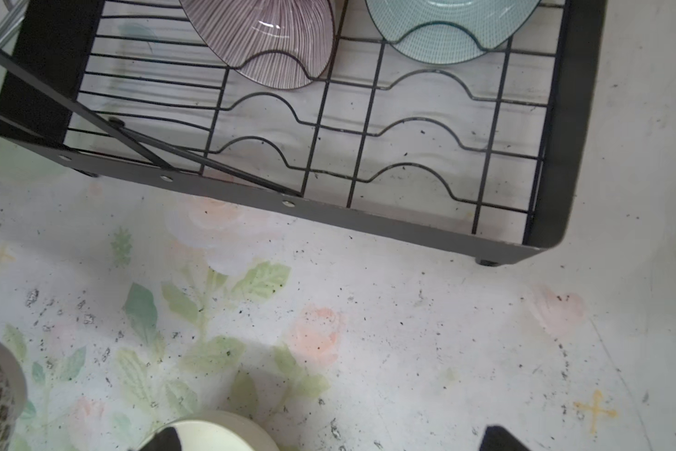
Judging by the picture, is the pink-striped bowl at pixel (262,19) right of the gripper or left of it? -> left
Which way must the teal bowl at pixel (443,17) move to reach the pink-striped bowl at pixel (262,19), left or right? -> left
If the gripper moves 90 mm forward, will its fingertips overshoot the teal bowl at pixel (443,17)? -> no
